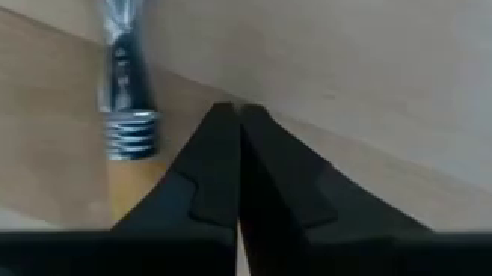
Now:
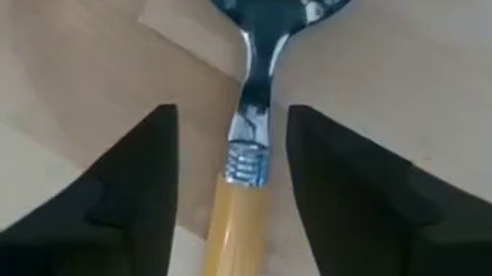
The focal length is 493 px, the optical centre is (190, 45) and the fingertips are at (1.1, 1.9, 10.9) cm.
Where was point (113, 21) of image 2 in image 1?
out of view
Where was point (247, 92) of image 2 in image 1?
[111, 51]
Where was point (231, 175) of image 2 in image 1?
[119, 152]
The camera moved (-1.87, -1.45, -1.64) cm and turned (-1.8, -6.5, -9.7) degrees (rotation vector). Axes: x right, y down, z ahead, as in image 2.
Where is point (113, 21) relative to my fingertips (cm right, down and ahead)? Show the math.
Match in image 1: out of view, so can't triangulate
Depth by eye ≈ 12.6 cm
Right of the camera = (x - centre x) × depth / focal length = (113 - 190) × 12.6 / 493 = -2.0 cm
Down from the camera = (y - centre y) × depth / focal length = (21 - 45) × 12.6 / 493 = -0.6 cm
Offset = (right, down, depth) - fingertips = (-2.0, -0.6, 12.6) - (1.1, 1.9, 10.9) = (-3.1, -2.5, 1.7) cm
Is that point where the fingertips would close? no
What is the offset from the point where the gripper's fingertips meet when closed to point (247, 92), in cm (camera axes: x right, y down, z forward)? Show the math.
Match in image 1: (111, 51)
Lens distortion: small
Corrected for the turn = (111, 51) rotated by (1.8, 6.5, 9.7) degrees = (169, 27)
Parallax in x = 169 - 247 = -78 px
Pixels from centre = 169 - 190 = -21 px
Depth = (focal length × move right - pixels from centre × move ahead) / parallax = (493 × (-1.87) - (-21) × (-1.64)) / (-78) = (-921.91 - 34.44) / (-78) = -956.35 / (-78) = 12.3 cm
Right of the camera = (x - centre x) × depth / focal length = (247 - 190) × 12.3 / 493 = 1.4 cm
Down from the camera = (y - centre y) × depth / focal length = (92 - 45) × 12.3 / 493 = 1.2 cm
Offset = (right, down, depth) - fingertips = (1.4, 1.2, 12.3) - (1.1, 1.9, 10.9) = (0.3, -0.7, 1.4) cm
Is that point where the fingertips would close? no
